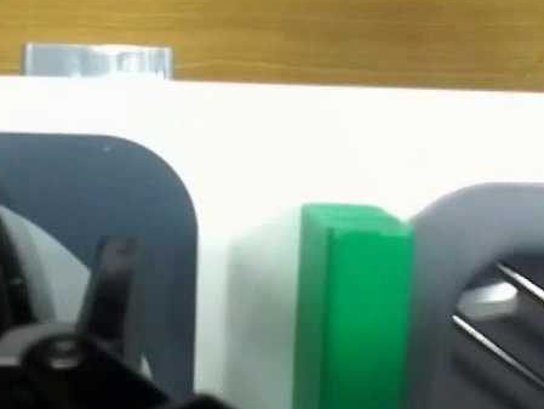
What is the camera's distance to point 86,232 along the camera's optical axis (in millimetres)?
171

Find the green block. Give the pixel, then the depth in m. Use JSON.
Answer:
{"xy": [355, 329], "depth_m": 0.154}

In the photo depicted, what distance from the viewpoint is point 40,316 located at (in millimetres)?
171

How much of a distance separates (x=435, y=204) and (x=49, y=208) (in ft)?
0.25

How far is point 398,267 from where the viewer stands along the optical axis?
15.3 cm

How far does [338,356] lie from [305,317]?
0.02 metres

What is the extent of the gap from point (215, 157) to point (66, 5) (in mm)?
524

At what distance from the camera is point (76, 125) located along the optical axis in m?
0.17

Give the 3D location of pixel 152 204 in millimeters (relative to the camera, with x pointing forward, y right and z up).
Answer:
(172, -23, 0)

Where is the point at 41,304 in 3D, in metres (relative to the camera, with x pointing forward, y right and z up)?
(0.171, -0.045, -0.019)

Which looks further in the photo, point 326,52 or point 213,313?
point 326,52

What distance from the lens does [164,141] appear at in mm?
171

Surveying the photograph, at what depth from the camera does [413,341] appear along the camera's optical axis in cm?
18.3

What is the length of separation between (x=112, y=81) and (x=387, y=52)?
553 mm

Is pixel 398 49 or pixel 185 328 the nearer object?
pixel 185 328

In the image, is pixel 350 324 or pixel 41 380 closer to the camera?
pixel 41 380

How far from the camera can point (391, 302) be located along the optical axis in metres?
0.15

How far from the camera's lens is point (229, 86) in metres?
0.17
